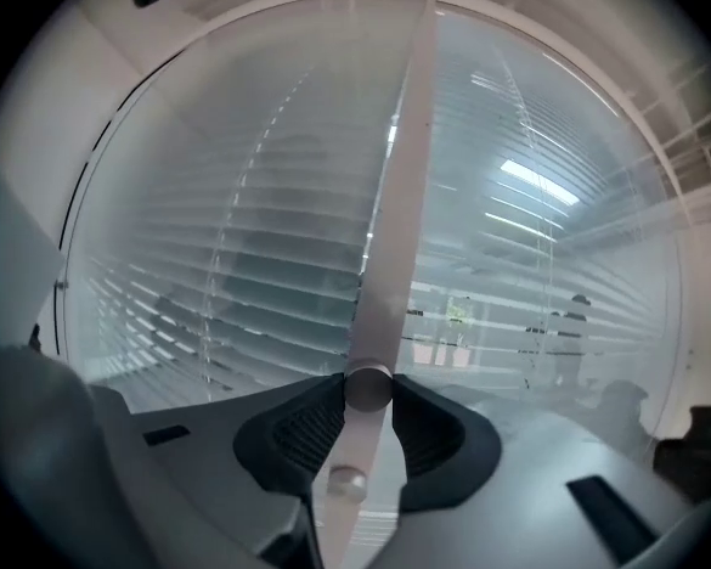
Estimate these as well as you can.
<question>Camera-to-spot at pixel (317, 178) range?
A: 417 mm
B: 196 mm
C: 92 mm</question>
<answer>A</answer>
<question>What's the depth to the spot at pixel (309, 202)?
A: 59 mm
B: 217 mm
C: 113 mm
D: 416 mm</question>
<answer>D</answer>
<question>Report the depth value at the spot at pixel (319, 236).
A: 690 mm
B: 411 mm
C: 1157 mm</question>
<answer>B</answer>
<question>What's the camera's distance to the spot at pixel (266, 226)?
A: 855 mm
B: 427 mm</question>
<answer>B</answer>
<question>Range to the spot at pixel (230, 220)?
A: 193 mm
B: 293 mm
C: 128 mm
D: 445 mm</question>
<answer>D</answer>
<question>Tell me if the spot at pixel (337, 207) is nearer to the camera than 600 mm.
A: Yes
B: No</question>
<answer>A</answer>
